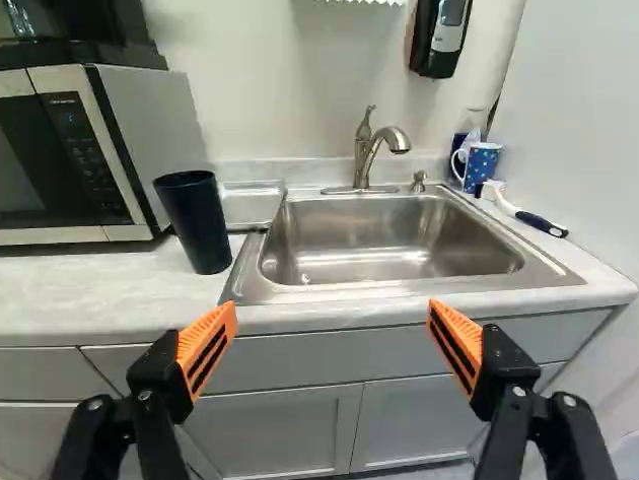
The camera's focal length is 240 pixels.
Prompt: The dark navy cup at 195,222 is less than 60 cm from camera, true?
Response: Yes.

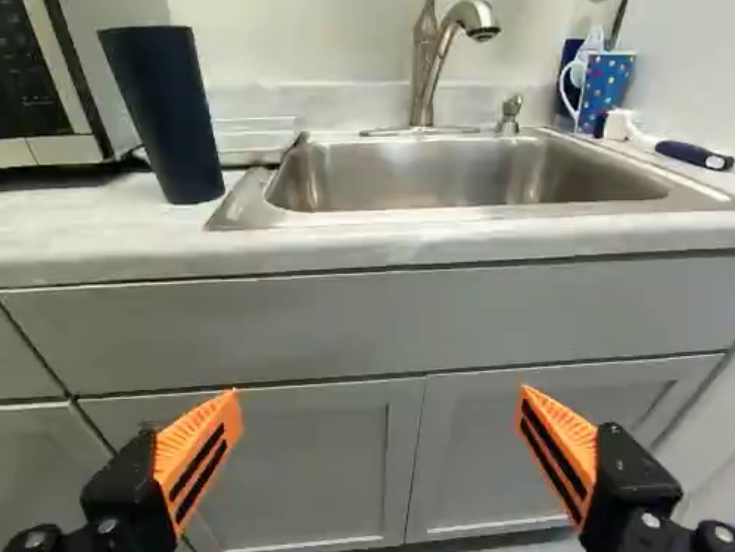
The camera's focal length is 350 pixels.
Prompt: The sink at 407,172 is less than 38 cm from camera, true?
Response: No.

